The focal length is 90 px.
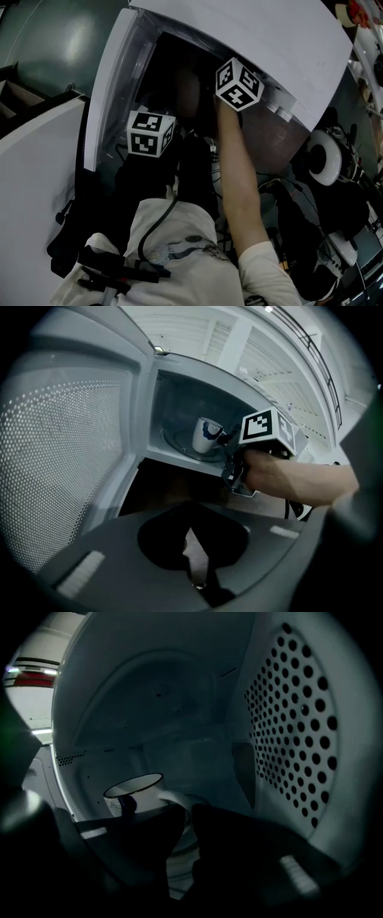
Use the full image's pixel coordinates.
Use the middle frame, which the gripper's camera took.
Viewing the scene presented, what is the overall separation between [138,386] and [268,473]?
0.235 m

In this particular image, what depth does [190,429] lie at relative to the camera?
407mm

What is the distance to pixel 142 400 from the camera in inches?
4.83

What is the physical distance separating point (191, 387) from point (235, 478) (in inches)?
14.78

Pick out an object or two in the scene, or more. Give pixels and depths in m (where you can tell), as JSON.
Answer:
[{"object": "white cup", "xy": [205, 435], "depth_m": 0.217}, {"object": "glass turntable", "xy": [180, 448]}]

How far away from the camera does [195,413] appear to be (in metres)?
0.385

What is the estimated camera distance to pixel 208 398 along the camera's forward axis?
1.101ft

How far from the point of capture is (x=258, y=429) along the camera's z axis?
0.129m

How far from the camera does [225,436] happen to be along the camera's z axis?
23.7 cm

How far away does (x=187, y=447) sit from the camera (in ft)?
0.899

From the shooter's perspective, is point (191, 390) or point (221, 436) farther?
point (191, 390)

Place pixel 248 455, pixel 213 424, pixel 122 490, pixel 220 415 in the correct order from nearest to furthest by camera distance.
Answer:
1. pixel 122 490
2. pixel 248 455
3. pixel 213 424
4. pixel 220 415

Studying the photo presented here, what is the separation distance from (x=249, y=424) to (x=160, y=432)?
248 millimetres

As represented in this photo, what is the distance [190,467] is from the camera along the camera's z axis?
0.235 metres

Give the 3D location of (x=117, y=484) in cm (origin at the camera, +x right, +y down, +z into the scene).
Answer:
(-11.5, 4.0, 11.7)

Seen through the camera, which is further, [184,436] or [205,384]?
[184,436]

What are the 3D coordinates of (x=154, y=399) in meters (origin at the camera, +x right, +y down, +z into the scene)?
(-0.071, -0.118, 0.153)

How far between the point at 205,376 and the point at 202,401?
10.20 inches
